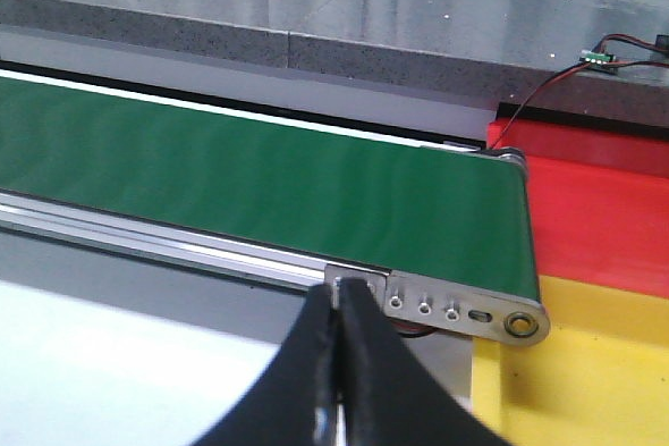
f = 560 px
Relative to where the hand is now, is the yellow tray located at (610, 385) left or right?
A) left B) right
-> B)
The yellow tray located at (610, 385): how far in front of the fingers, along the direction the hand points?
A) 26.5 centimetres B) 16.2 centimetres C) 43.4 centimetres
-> B)
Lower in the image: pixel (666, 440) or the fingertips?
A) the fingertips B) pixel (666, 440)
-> B)
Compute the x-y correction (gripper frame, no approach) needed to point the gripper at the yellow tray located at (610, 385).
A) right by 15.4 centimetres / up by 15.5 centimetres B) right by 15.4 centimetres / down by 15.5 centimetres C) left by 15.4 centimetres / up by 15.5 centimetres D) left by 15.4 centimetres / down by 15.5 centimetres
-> B)
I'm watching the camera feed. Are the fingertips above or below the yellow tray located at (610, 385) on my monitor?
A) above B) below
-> A)
